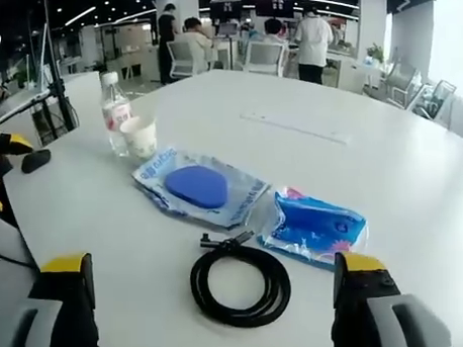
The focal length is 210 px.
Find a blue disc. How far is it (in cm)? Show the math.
Pixel: (197, 185)
Endpoints: (165, 187), (226, 187)
Apparent size = 226 - 165 = 61 px
Actual size ≈ 9.9 cm
Distance = focal length * actual size / apparent size = 210 * 9.9 / 61 = 34.1 cm
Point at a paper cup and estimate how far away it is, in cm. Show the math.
Pixel: (140, 147)
Endpoints: (123, 138), (156, 138)
Apparent size = 156 - 123 = 33 px
Actual size ≈ 6.0 cm
Distance = focal length * actual size / apparent size = 210 * 6.0 / 33 = 38.2 cm
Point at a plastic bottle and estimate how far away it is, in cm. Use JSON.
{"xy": [116, 109], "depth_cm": 37.8}
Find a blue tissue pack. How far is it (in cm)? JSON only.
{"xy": [226, 208], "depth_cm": 30.1}
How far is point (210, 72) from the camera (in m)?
1.127
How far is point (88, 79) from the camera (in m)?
1.709
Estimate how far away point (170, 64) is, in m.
3.350
